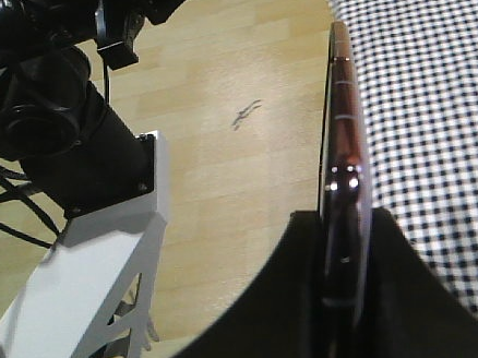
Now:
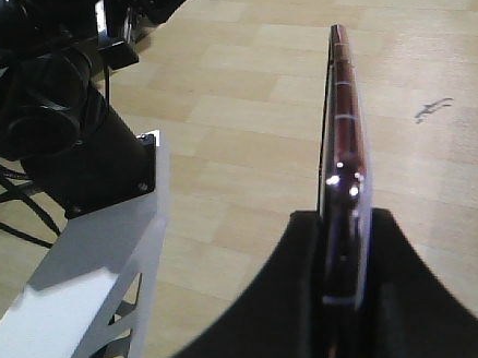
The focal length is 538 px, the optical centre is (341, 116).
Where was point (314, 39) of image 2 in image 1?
[120, 87]
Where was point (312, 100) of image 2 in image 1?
hidden
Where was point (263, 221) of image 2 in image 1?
hidden
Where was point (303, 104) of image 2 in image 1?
hidden
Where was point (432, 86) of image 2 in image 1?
[241, 95]
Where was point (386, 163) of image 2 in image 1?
[217, 171]
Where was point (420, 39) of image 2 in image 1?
[220, 59]
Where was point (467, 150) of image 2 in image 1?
[283, 137]
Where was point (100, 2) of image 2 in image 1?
moved
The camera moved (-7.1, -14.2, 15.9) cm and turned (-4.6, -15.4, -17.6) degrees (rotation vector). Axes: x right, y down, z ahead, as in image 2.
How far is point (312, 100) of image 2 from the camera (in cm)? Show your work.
In image 1: hidden, so can't triangulate
Estimated depth ≈ 166.5 cm
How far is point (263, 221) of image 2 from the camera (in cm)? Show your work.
In image 1: hidden, so can't triangulate
Estimated depth ≈ 141.1 cm
